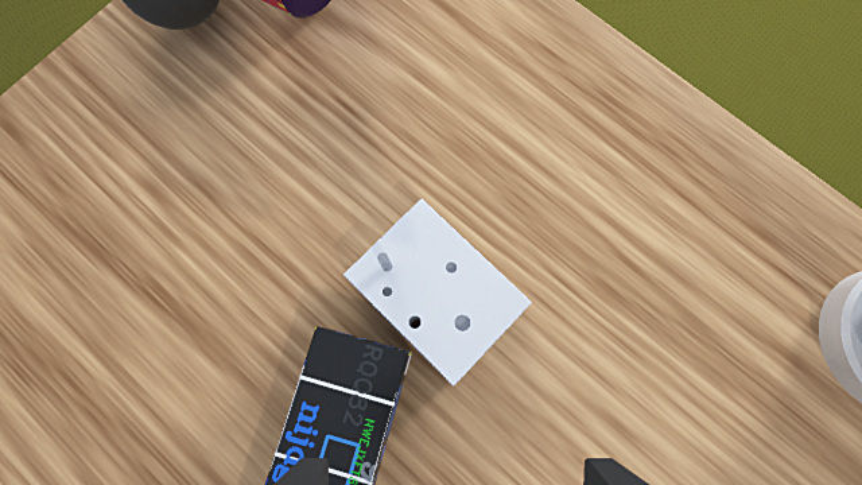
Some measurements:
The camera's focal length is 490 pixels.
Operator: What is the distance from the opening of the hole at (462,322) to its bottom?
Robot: Roughly 6 millimeters
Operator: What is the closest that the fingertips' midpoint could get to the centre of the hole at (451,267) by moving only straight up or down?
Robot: Roughly 76 millimeters
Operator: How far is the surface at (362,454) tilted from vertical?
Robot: Roughly 90°
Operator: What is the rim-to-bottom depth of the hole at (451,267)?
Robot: Roughly 5 millimeters
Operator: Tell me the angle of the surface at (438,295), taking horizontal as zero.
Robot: Roughly 0°
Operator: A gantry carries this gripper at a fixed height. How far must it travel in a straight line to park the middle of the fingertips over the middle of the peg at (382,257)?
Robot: Roughly 83 millimeters
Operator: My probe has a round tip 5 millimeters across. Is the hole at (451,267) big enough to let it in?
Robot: Yes
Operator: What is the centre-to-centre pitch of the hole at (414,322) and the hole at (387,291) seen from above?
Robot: Roughly 23 millimeters
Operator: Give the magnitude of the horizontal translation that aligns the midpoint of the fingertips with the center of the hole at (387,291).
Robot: Roughly 70 millimeters
